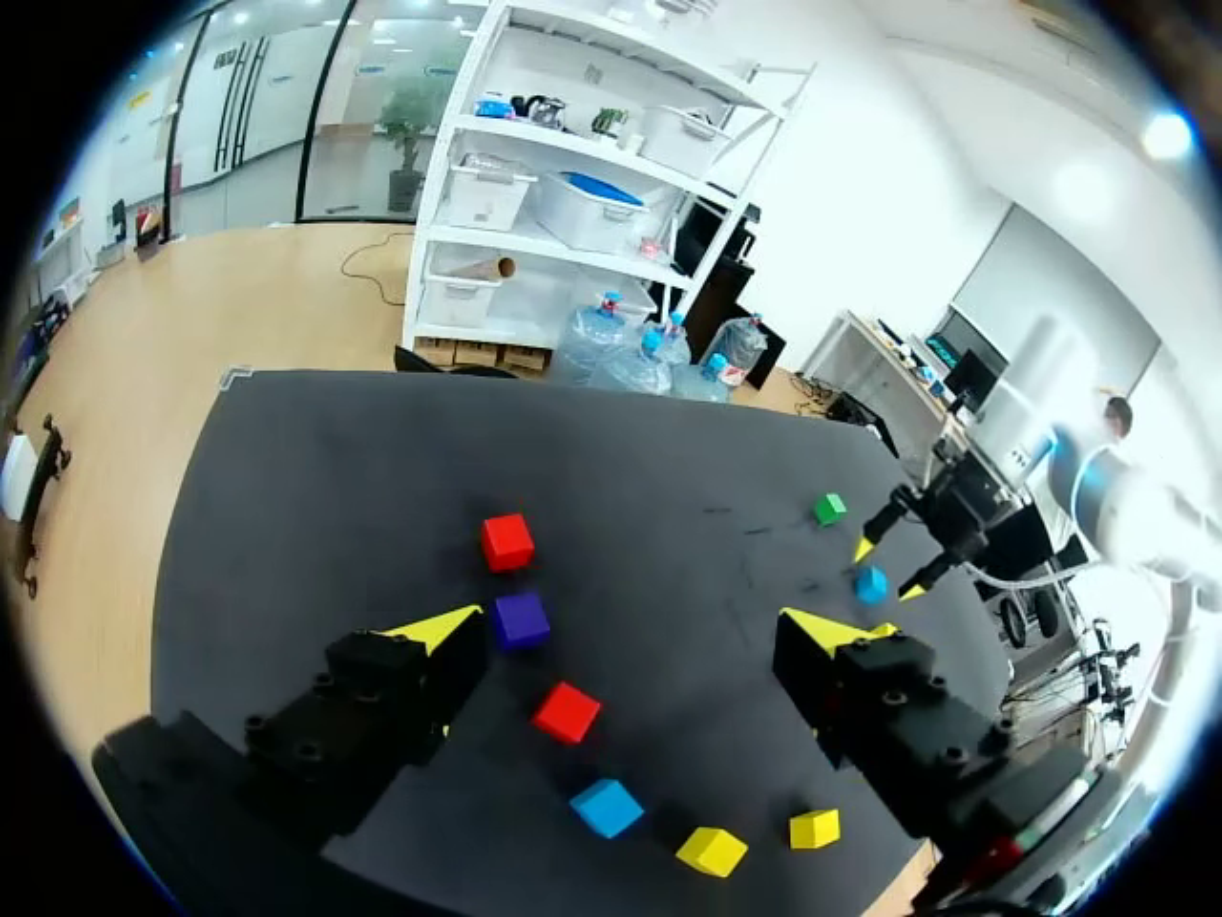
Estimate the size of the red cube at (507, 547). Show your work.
Real size ≈ 4.3 cm
Opposite edges: (507, 514), (507, 572)
Size in pixels = 572 − 514 = 58 px
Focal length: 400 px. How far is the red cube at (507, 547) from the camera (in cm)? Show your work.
Depth = focal length × real size / size in pixels = 400 × 4.3 / 58 = 29.7 cm
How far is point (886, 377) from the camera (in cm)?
288.4
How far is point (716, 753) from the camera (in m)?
0.245
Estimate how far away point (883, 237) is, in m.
2.040
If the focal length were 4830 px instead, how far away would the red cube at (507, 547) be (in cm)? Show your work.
Depth = focal length × real size / size in pixels = 4830 × 4.3 / 58 = 358.1 cm
